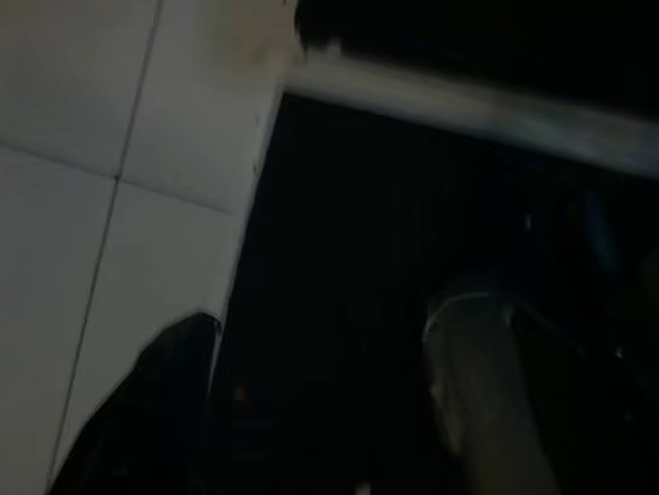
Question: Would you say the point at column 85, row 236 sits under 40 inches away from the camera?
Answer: Yes.

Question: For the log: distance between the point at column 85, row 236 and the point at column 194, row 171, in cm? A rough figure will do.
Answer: ~21 centimeters

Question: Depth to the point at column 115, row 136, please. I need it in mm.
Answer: Depth: 702 millimeters.

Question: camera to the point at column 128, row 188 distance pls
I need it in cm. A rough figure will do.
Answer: I'd estimate 71 centimeters.

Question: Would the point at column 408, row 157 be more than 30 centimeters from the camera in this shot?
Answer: Yes.

